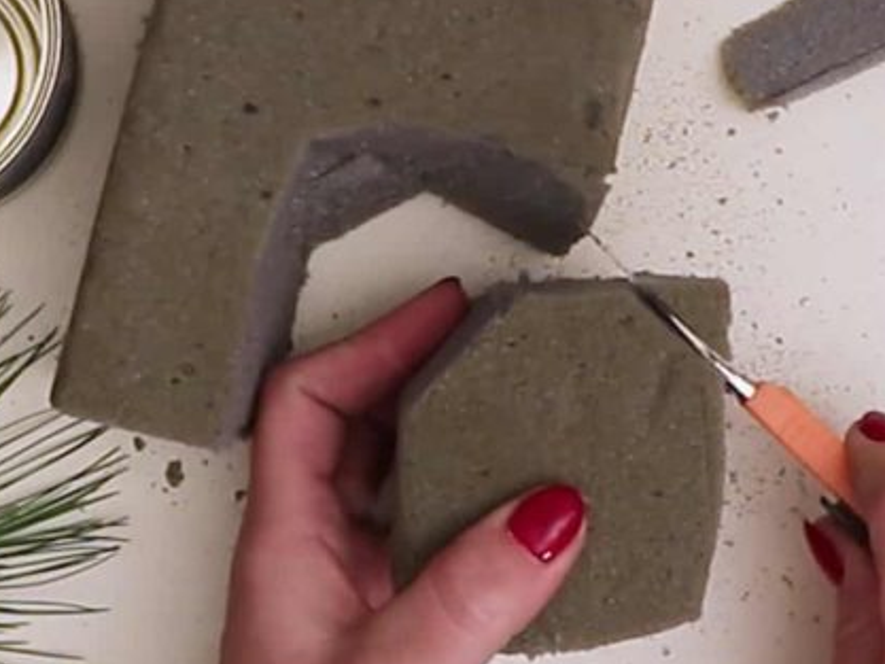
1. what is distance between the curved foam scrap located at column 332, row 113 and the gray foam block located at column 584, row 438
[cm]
Around 8.6 centimetres
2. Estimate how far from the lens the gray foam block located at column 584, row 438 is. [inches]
Around 21.8 inches
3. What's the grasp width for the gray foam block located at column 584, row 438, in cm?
Around 7.4 centimetres
